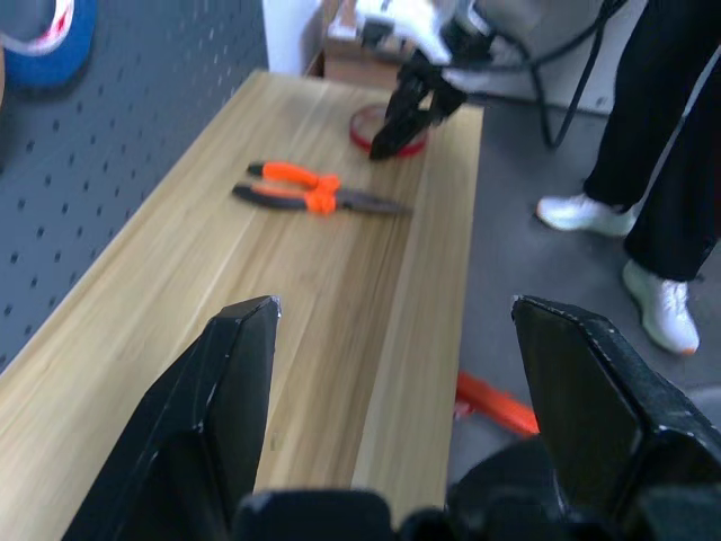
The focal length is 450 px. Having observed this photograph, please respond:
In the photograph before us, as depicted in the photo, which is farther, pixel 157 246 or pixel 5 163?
pixel 157 246

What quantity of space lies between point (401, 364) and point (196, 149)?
31.0 cm

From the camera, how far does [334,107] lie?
0.532 meters

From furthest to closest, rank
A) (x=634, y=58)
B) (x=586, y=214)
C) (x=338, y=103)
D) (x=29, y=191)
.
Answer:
(x=586, y=214) → (x=634, y=58) → (x=338, y=103) → (x=29, y=191)

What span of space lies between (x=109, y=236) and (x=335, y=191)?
19.5 centimetres

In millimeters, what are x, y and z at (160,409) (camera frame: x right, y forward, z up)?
(-29, 64, -20)

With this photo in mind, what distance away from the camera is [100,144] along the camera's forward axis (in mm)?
329

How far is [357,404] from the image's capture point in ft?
0.958

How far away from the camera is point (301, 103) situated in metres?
0.530

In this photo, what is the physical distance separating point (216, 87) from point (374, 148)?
19.3cm

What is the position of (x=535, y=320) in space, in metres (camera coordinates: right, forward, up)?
(0.038, 0.096, -0.010)

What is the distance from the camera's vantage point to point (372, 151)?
1.472 feet

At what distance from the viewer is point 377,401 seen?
0.294 metres

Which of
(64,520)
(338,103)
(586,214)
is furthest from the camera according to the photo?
(586,214)

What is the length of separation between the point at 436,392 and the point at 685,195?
0.965 meters

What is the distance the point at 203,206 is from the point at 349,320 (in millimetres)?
178

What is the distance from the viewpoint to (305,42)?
3.740 feet

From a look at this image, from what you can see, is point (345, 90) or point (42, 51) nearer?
point (42, 51)

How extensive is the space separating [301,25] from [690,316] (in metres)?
1.234

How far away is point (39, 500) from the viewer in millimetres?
242

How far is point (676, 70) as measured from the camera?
96.6 cm

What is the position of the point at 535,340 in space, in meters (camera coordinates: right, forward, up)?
(0.038, 0.096, -0.015)

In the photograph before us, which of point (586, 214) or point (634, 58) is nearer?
point (634, 58)
